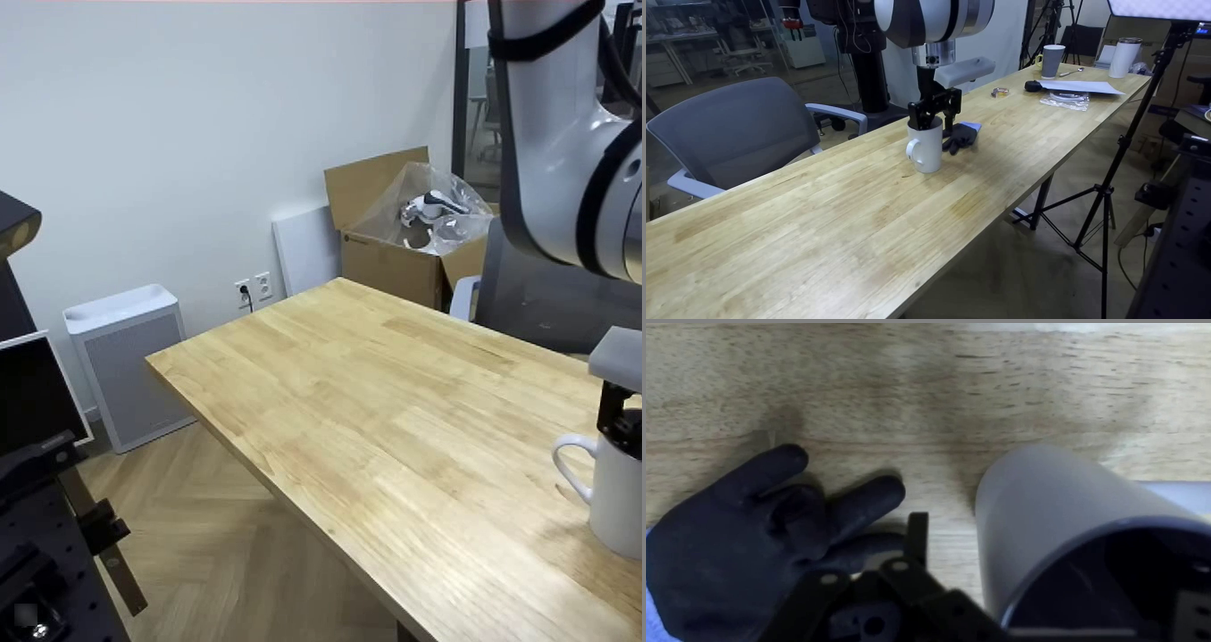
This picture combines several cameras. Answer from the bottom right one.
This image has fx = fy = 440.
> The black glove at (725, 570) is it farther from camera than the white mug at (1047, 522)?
Yep.
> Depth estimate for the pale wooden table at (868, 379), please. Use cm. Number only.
22.7
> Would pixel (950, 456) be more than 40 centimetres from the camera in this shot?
Nope.
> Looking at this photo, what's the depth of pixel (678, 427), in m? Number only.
0.235
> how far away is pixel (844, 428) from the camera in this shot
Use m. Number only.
0.235
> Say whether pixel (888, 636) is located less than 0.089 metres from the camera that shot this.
Nope.
